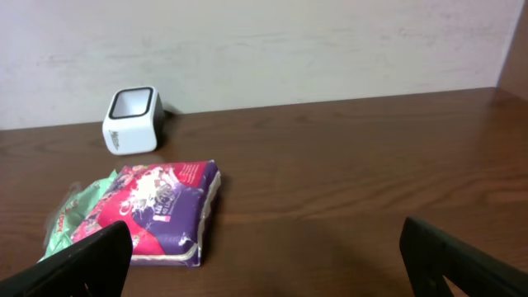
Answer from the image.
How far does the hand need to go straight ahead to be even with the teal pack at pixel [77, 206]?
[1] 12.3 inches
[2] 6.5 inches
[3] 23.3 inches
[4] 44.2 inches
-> [2] 6.5 inches
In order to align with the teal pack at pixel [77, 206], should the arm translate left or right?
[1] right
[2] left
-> [2] left
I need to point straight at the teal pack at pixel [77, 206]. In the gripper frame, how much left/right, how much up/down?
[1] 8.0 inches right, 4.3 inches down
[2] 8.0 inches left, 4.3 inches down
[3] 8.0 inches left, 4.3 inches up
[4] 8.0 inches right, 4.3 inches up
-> [2] 8.0 inches left, 4.3 inches down
